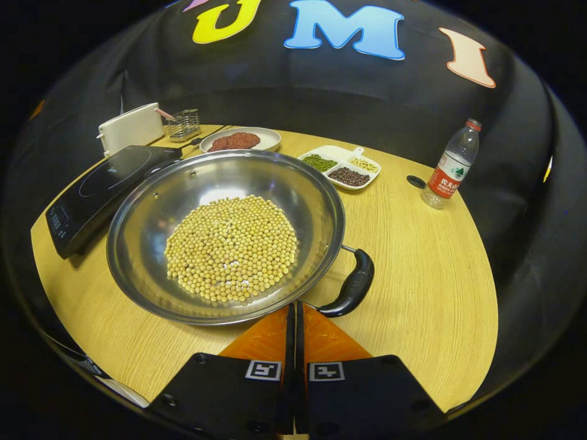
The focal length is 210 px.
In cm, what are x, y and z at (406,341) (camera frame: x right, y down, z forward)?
(12.9, 15.9, 16.4)

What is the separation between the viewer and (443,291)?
210mm

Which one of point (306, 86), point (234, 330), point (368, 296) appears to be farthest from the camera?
point (306, 86)

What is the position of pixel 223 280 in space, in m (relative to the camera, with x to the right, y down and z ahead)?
(-0.078, 0.076, 0.204)

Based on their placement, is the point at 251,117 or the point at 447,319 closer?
the point at 447,319

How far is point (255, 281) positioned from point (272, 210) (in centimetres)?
11.7

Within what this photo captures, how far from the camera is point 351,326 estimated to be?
18.5cm

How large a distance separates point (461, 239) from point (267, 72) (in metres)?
0.740

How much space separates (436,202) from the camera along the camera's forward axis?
345 millimetres

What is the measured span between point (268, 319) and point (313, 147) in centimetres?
51.4

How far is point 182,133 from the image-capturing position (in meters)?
0.500

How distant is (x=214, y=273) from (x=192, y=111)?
0.598 m

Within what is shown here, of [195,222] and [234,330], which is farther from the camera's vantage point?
[195,222]

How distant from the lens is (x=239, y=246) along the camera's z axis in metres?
0.238

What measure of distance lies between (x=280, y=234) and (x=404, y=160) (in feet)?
1.653

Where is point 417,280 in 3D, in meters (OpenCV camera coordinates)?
(0.171, 0.095, 0.228)

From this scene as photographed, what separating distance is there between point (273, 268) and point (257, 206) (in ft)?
0.365

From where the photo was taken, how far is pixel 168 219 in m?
0.250

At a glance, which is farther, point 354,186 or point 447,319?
point 354,186

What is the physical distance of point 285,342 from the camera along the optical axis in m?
0.087

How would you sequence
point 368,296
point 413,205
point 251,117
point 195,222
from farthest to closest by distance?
point 251,117 → point 413,205 → point 195,222 → point 368,296

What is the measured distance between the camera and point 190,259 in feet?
0.714

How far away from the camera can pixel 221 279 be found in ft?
0.672
